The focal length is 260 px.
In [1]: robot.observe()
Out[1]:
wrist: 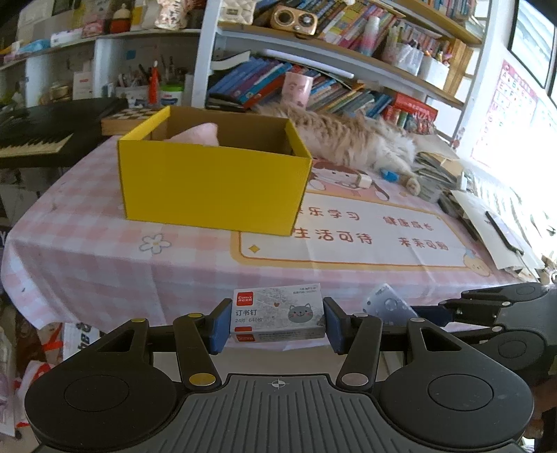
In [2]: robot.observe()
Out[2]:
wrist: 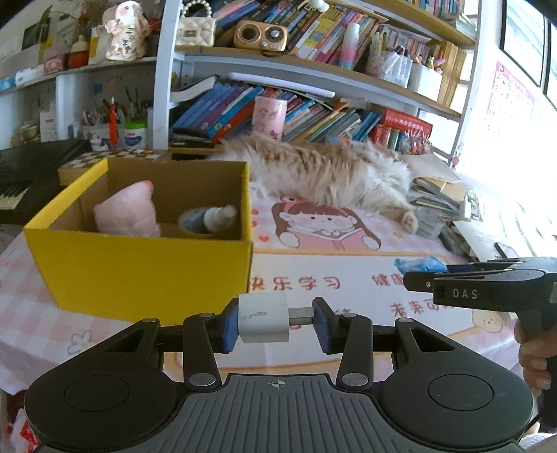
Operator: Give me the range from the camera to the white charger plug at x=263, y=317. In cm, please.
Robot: 11.9 cm.
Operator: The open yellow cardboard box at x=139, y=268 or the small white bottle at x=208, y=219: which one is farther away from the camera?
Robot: The small white bottle.
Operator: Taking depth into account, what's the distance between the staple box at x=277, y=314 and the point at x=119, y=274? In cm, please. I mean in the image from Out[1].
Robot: 24.5 cm.
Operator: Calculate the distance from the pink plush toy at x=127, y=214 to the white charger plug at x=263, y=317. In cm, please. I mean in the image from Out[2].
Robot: 22.7 cm.
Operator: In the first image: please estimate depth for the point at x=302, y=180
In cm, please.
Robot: 30.4 cm.
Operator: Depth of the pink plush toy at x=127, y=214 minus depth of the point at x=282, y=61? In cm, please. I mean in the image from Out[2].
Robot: -30.8 cm.
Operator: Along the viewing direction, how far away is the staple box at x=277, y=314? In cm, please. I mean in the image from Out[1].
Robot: 12.6 cm.
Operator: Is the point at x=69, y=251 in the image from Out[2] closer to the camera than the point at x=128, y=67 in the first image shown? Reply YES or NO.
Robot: YES.
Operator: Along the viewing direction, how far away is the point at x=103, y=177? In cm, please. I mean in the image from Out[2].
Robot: 32.3 cm.
